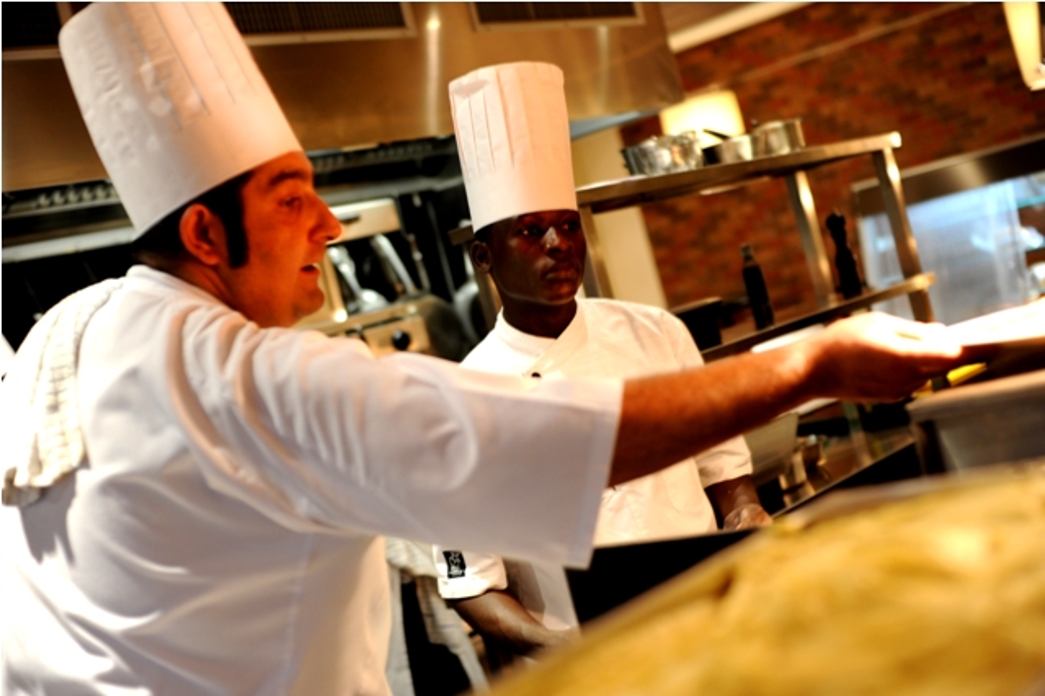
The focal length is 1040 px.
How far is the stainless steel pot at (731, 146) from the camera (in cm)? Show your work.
Endpoints: (702, 150), (753, 150)
Physical span ≈ 15.6 cm
Span in the image = 753 - 702 = 51 px
Distance from the camera = focal length * physical span / span in the image = 1040 * 15.6 / 51 = 318.1 cm
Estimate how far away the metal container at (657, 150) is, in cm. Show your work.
Endpoints: (624, 160), (700, 148)
Physical span ≈ 22.6 cm
Span in the image = sqrt((700 - 624)^2 + (160 - 148)^2) = 77 px
Distance from the camera = focal length * physical span / span in the image = 1040 * 22.6 / 77 = 305.2 cm
